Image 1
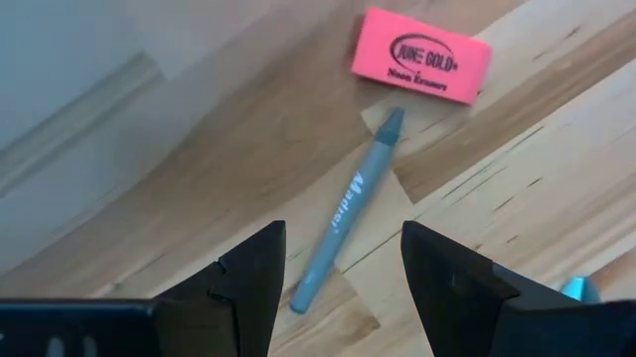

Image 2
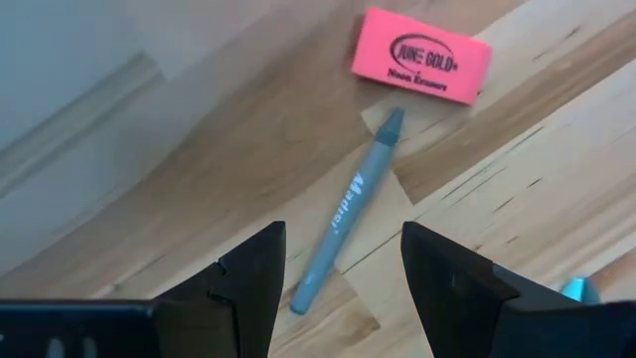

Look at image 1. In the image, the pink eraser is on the right.
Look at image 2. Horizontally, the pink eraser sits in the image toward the right.
